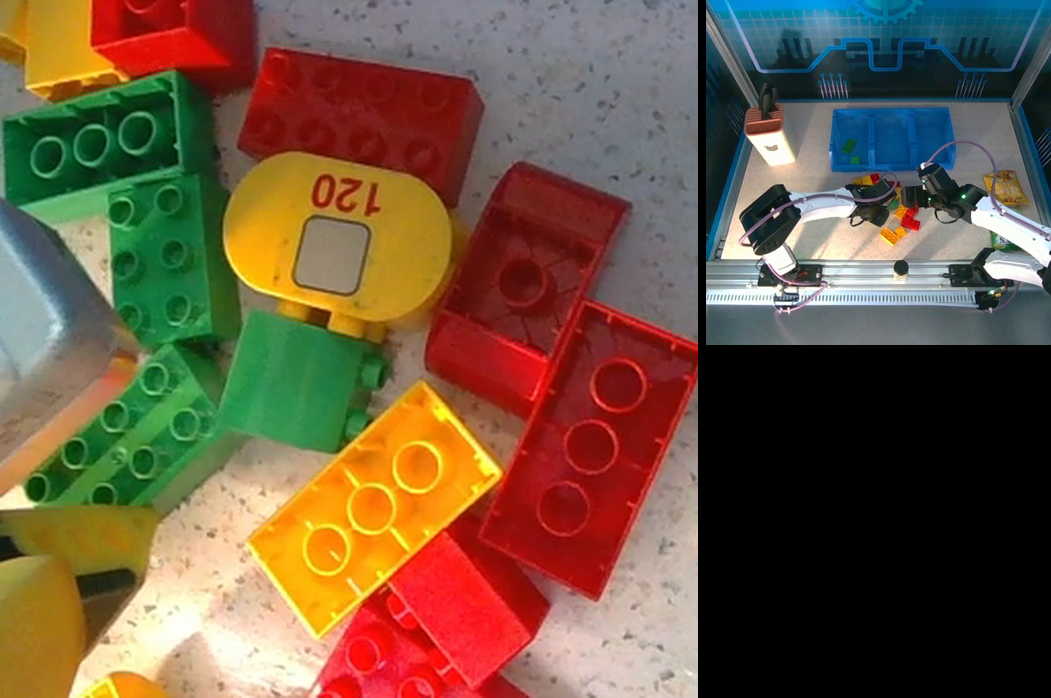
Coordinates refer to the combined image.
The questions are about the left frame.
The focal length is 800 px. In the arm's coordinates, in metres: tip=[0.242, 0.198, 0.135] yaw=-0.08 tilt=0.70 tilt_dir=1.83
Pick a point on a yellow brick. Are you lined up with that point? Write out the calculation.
Yellow brick: pixel (371, 508)
Going straight down, the gripper lands at: (542, 524)
Error right in the image ~ -0.044 m
Error up in the image ~ 0.005 m
Image right, in the arm's axes = (cos(yaw), sin(yaw)) = (cos(-0.08), sin(-0.08)) = (0.997, -0.080)
Image up, in the arm's axes = (-sin(yaw), cos(yaw)) = (0.080, 0.997)
Move = error right * image right + error up * image up = -0.044 * (0.997, -0.080) + 0.005 * (0.080, 0.997) = (-0.043, 0.009) m
Goal = tip + move = (0.242, 0.198) + (-0.043, 0.009) = (0.199, 0.207) m
Distance to move = sqrt((-0.043)**2 + 0.009**2) = 0.044 m
Lined up (within 0.02 m)? 0.044 >= 0.02, so no
